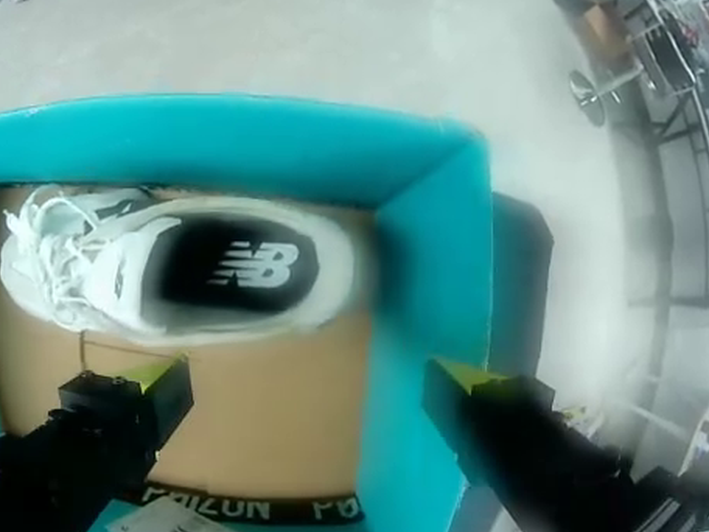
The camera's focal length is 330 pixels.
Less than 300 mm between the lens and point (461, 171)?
Yes.
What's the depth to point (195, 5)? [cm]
88.1 cm.
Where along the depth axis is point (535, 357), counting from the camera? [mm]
329 mm.
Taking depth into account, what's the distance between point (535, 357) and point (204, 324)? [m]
0.345 m.
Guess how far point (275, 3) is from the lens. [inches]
37.7 in.
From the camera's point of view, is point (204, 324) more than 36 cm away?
No.
